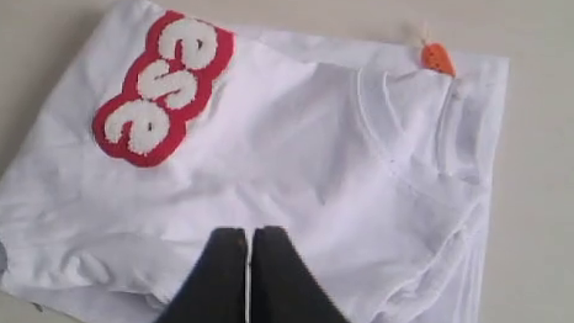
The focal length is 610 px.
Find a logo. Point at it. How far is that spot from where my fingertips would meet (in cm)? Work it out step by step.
Where the fingertips would meet: pixel (244, 266), depth ≈ 12.0 cm
Logo: pixel (168, 84), depth ≈ 42.2 cm
Forward = object depth - fingertip depth = 42.2 - 12.0 = 30.2 cm
Right of the fingertips ≈ -5.4 cm
Down from the fingertips ≈ -4.7 cm
Total distance = √(forward² + right² + down²) = √(30.2² + (-5.4)² + (-4.7)²) = 31.0 cm
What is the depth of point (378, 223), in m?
0.382
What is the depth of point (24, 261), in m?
0.382
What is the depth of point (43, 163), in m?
0.414
